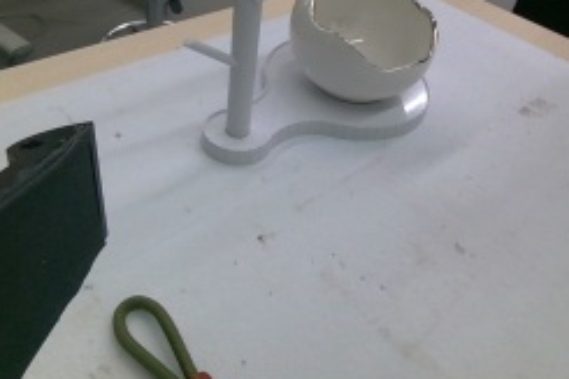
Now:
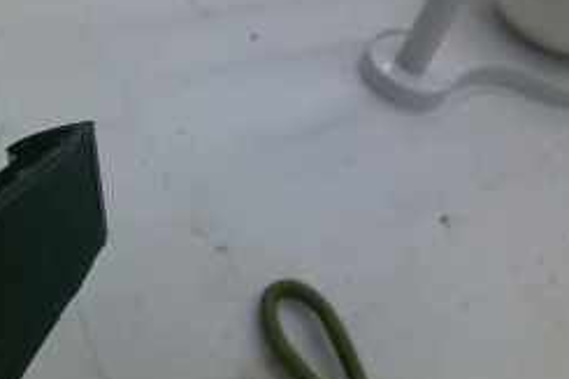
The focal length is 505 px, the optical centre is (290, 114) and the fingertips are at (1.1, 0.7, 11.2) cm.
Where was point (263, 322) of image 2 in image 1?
[114, 329]
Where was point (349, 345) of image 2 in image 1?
[176, 333]
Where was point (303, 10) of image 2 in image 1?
[157, 108]
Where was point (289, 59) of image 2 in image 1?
[145, 146]
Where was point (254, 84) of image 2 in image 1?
[116, 170]
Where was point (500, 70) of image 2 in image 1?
[310, 123]
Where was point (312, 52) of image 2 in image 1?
[163, 138]
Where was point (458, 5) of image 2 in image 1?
[252, 85]
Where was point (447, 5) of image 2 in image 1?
[242, 88]
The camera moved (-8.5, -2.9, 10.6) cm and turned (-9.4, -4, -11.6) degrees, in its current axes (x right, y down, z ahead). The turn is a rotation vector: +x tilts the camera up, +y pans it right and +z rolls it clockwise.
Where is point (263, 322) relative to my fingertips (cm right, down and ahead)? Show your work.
In image 1: (114, 329)
Lens distortion: small
With the camera's turn undone = (114, 329) rotated by (9.4, 4, 11.6) degrees = (131, 201)
Disparity in x = 131 - 263 = -132 px
Pixels from centre = 131 - 290 = -159 px
Depth = (focal length × move right - pixels from centre × move ahead) / disparity = (505 × (-8.5) - (-159) × 10.6) / (-132) = (-4292.5 - (-1685.4)) / (-132) = -2607.1 / (-132) = 19.8 cm
Right of the camera = (x - centre x) × depth / focal length = (263 - 290) × 19.8 / 505 = -1.1 cm
Down from the camera = (y - centre y) × depth / focal length = (322 - 114) × 19.8 / 505 = 8.2 cm
From the fingertips = (right, down, depth) - fingertips = (-1.1, 8.2, 19.8) - (1.1, 0.7, 11.2) = (-2.2, 7.5, 8.6) cm
Is that point where the fingertips would close? no
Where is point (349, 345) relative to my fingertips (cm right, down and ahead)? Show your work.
In image 1: (176, 333)
Lens distortion: small
With the camera's turn undone = (176, 333) rotated by (9.4, 4, 11.6) degrees = (186, 217)
Disparity in x = 186 - 349 = -163 px
Pixels from centre = 186 - 290 = -104 px
Depth = (focal length × move right - pixels from centre × move ahead) / disparity = (505 × (-8.5) - (-104) × 10.6) / (-163) = (-4292.5 - (-1102.4)) / (-163) = -3190.1 / (-163) = 19.6 cm
Right of the camera = (x - centre x) × depth / focal length = (349 - 290) × 19.6 / 505 = 2.3 cm
Down from the camera = (y - centre y) × depth / focal length = (345 - 114) × 19.6 / 505 = 9.0 cm
From the fingertips = (right, down, depth) - fingertips = (2.3, 9.0, 19.6) - (1.1, 0.7, 11.2) = (1.2, 8.3, 8.4) cm
Is that point where the fingertips would close? no
